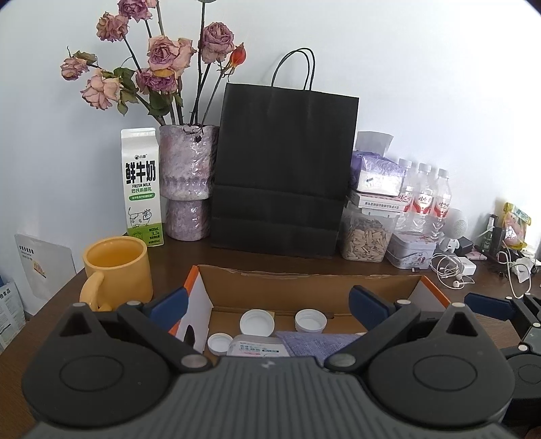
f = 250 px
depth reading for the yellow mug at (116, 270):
259mm.
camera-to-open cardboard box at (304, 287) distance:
315mm.
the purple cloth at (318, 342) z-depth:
213mm.
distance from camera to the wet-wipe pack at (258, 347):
210mm.
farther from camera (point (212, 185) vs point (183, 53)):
Point (212, 185).
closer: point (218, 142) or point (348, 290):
Point (348, 290).
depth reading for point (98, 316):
77mm.
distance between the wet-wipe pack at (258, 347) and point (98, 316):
163mm.
